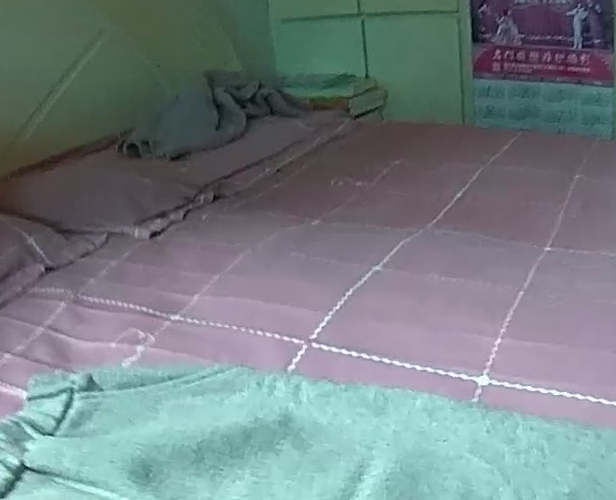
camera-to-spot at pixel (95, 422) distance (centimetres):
45
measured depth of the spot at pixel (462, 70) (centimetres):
182
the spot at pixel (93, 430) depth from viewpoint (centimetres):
44
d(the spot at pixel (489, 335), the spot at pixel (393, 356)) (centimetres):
9
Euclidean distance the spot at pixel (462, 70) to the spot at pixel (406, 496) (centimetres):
167
